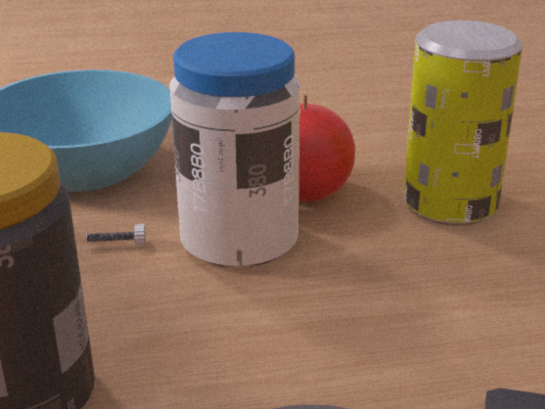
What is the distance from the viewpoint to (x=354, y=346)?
45.6cm

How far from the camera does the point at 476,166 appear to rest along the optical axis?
1.760ft

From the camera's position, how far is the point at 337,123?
56.5 cm

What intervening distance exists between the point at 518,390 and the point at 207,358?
0.16 metres

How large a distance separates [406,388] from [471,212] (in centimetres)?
16.6

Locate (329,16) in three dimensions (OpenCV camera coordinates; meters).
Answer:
(0.064, -0.212, 0.955)

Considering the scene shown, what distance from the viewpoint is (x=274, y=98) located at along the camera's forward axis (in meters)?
0.47

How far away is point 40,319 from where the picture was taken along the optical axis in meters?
0.37

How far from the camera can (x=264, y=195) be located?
0.49 m

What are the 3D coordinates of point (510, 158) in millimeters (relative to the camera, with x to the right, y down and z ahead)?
(183, -36, 648)

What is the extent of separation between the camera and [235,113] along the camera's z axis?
18.25 inches

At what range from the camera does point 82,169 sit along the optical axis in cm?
56.1

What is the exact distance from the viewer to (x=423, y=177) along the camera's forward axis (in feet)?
1.81

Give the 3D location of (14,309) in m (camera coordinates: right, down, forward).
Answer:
(-0.107, 0.044, 0.358)
